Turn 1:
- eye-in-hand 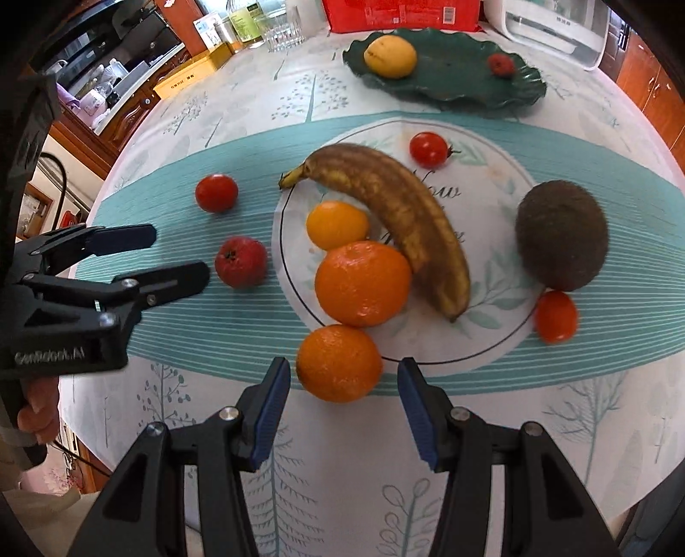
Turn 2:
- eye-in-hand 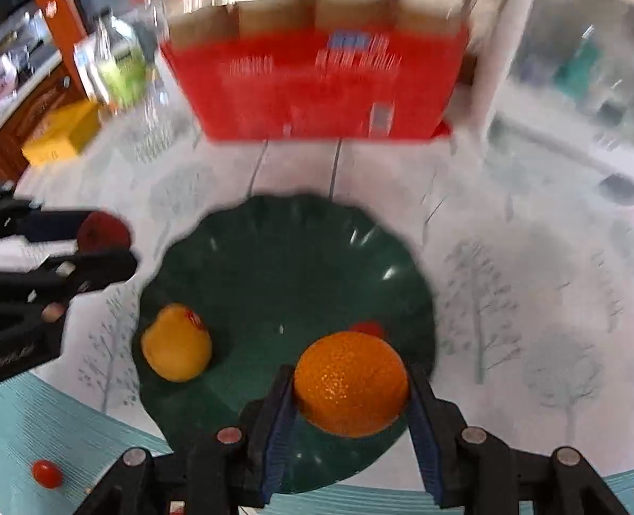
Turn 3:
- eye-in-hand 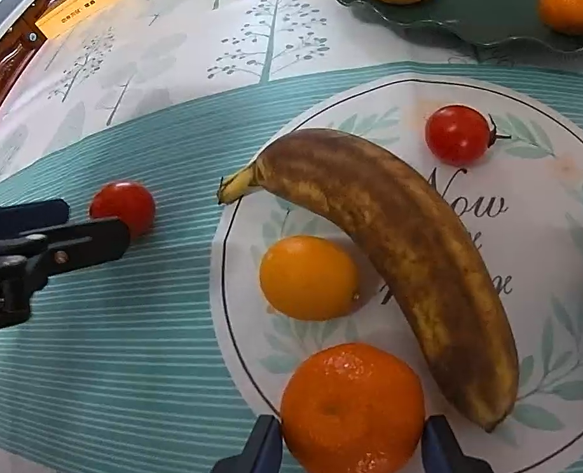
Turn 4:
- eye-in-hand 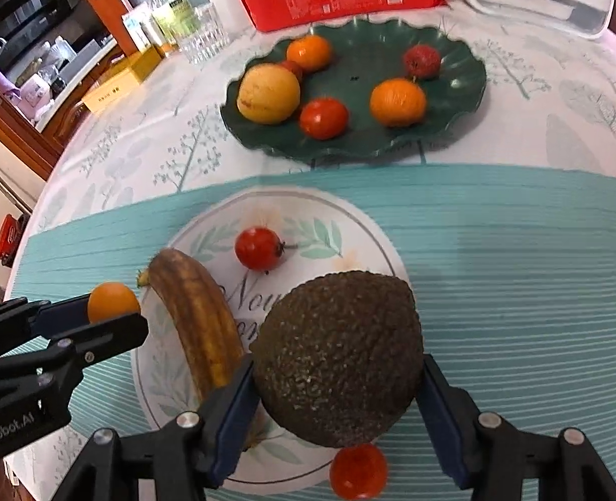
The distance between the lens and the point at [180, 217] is 24.4 cm.
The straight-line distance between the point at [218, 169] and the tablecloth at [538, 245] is 25.3 cm.
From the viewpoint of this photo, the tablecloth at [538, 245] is 15.0 cm away.
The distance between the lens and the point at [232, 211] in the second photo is 28.5 cm.
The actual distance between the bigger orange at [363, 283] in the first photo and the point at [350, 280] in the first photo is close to 0.6 cm.
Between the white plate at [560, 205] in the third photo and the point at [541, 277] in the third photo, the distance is 3.8 cm.
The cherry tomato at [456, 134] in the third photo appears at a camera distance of 14.8 cm.
